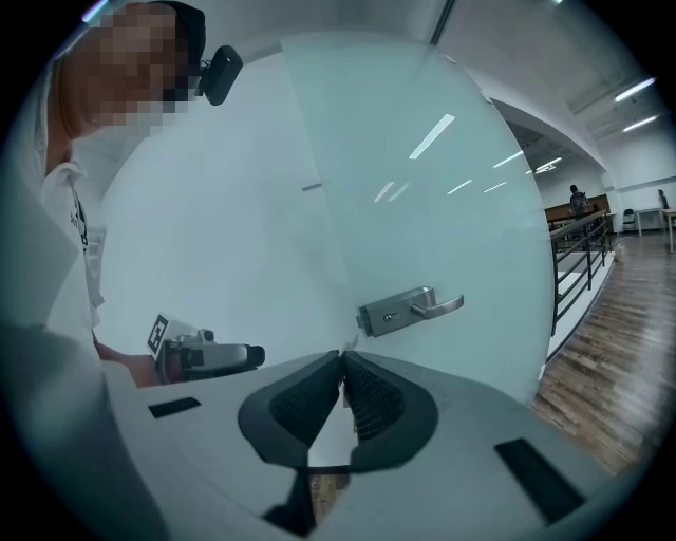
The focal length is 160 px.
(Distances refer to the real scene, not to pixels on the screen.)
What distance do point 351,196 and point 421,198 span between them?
7.05 inches

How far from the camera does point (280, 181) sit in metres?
0.42

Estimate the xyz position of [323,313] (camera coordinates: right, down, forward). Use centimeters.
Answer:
(-4.6, 11.4, 42.3)

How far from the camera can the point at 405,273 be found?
0.35 metres

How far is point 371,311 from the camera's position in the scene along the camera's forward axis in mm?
324

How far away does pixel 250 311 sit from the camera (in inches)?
16.62

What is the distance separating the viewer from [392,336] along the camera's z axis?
1.197 feet

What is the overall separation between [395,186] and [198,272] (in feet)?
2.11

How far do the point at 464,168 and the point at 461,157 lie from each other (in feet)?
0.13

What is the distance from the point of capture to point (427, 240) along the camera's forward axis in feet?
1.16

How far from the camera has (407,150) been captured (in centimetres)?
35.5

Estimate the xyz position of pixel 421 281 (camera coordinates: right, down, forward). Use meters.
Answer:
(0.192, 0.024, 0.353)

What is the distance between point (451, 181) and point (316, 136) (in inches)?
15.47

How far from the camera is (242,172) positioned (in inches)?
16.60

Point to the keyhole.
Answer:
(390, 316)
